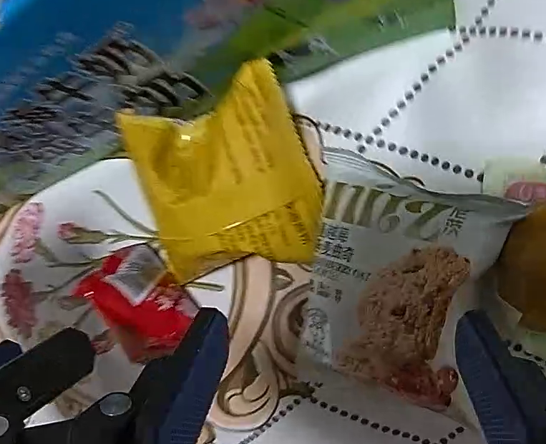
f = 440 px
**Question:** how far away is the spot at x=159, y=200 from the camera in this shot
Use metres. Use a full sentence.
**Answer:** The estimated depth of the spot at x=159, y=200 from the camera is 0.195 metres.

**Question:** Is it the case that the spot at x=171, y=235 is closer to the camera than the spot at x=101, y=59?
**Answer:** no

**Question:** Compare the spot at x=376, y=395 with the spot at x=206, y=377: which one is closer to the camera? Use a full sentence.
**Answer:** Of the spot at x=376, y=395 and the spot at x=206, y=377, nearest the camera position is the spot at x=206, y=377.

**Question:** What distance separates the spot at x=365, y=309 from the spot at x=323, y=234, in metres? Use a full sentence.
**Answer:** The real-world distance between the spot at x=365, y=309 and the spot at x=323, y=234 is approximately 0.037 metres.

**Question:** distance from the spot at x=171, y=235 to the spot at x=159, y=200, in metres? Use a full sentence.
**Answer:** The distance separating the spot at x=171, y=235 and the spot at x=159, y=200 is roughly 0.017 metres.

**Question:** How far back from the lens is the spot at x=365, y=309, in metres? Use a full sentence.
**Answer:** The camera sees the spot at x=365, y=309 at a depth of 0.164 metres.

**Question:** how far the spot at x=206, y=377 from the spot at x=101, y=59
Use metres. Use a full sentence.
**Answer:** The 3D distance between the spot at x=206, y=377 and the spot at x=101, y=59 comes to 0.127 metres.

